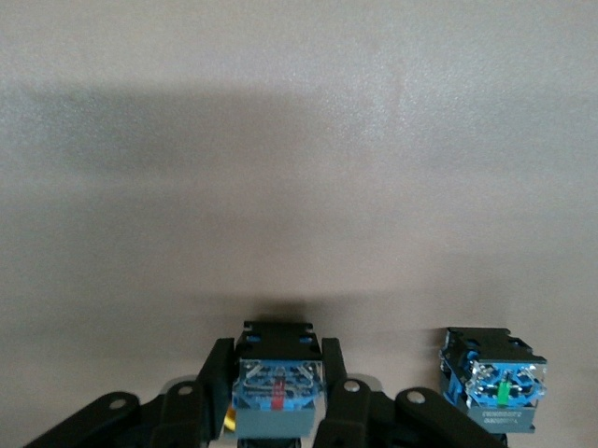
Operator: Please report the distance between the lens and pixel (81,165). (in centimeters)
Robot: 14.7 cm
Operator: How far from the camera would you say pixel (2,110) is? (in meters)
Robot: 0.139 m
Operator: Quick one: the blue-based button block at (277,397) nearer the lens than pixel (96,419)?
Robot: no
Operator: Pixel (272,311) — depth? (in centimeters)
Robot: 17.1 cm
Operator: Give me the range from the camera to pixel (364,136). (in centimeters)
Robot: 15.0 cm
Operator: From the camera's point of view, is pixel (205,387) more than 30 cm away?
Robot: no
